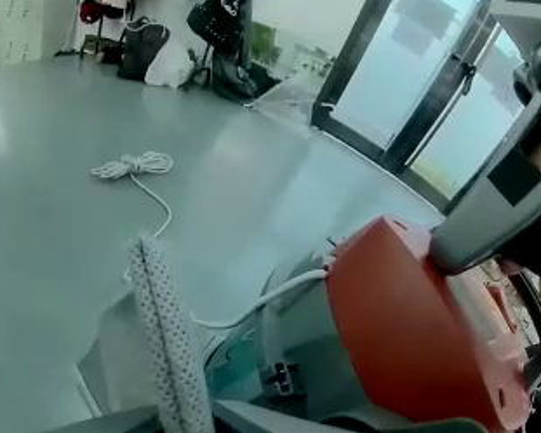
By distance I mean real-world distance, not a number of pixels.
Measure how far the spot at pixel x=140, y=105 and the spot at pixel x=409, y=134 are from each other.
I'd say 2.15 m.
Can you tell how far the spot at pixel x=93, y=228 is from the camera?
It's about 0.55 m away.
Which one is less deep in the scene, the spot at pixel x=197, y=46 or the spot at pixel x=146, y=46?
It's the spot at pixel x=146, y=46.
Which of the spot at pixel x=140, y=105 and the spot at pixel x=409, y=134 is at the front, depth-wise?
It looks like the spot at pixel x=140, y=105 is nearer.
From the camera, how far is the spot at pixel x=110, y=152?
Maybe 0.84 m.
The spot at pixel x=60, y=343: less than 0.66 m from camera? Reply YES or NO.
YES
How far do you reckon the spot at pixel x=93, y=228 is from the spot at pixel x=146, y=46?
Just about 1.57 m.
